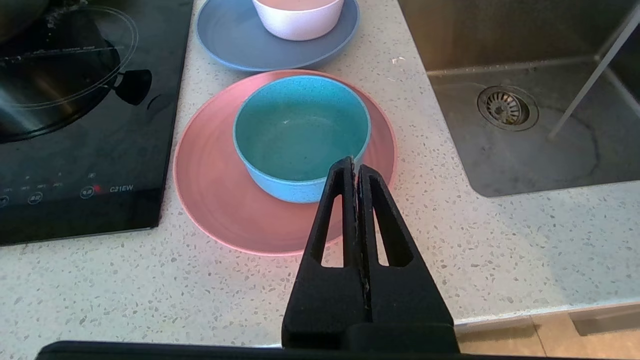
i need the depth for the teal bowl at (x=300, y=135)
Give it in cm.
30.8 centimeters.
The teal bowl at (x=300, y=135) to pixel (x=69, y=56), how far? Give it in cm.
32.0 centimeters.
Is pixel (x=3, y=296) nearer the camera than pixel (x=69, y=56), or is it the reverse?
Pixel (x=3, y=296).
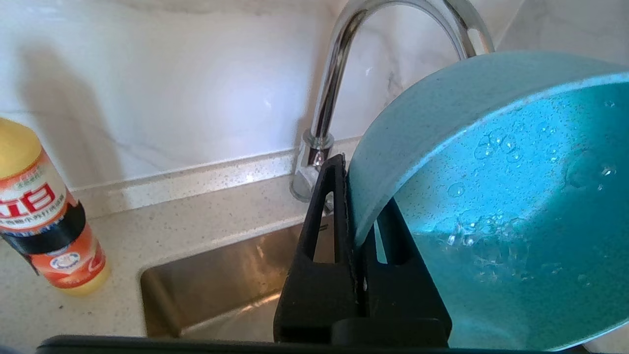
i need the depth for pixel (x=347, y=48)
Give it in cm.
36.7 centimeters.
The white wall at (x=162, y=98) to pixel (x=142, y=239), how far? Give it in cm.
18.4 centimeters.
Is pixel (x=142, y=239) nearer the camera than the white wall at (x=162, y=98), or is it the reverse?
The white wall at (x=162, y=98).
